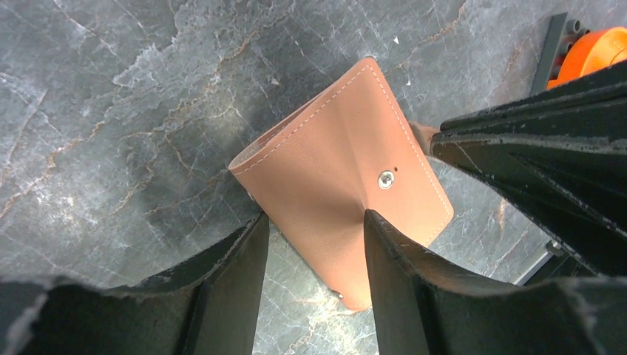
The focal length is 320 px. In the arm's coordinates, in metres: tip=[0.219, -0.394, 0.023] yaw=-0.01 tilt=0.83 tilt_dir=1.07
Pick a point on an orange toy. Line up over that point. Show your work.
Orange toy: pixel (597, 51)
Where the gripper would land: (314, 218)
Error right in the picture ≈ 0.202 m
Error up in the picture ≈ 0.090 m
Picture right, in the arm's axes = (cos(yaw), sin(yaw)) = (cos(-0.01), sin(-0.01)) = (1.000, -0.010)
Picture up, in the arm's axes = (-sin(yaw), cos(yaw)) = (0.010, 1.000)
Move = error right · picture right + error up · picture up = 0.202 · (1.000, -0.010) + 0.090 · (0.010, 1.000) = (0.203, 0.088) m
New position = tip + move = (0.219, -0.394) + (0.203, 0.088) = (0.422, -0.306) m
Distance to move = √(0.203² + 0.088²) = 0.221 m
Lined up to begin with (within 0.02 m)? 0.221 ≥ 0.02, so no
